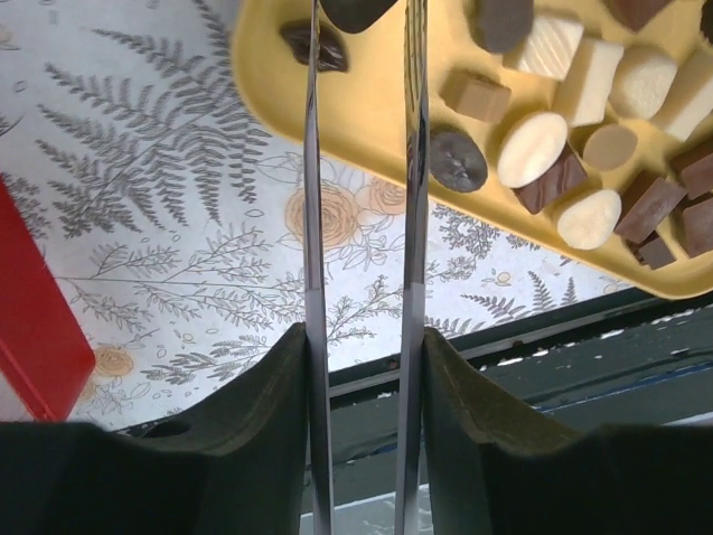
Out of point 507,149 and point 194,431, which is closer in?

Point 194,431.

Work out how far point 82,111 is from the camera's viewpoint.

About 8.9in.

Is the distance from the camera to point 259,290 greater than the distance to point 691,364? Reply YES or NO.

NO.

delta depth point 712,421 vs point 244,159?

About 5.3in.

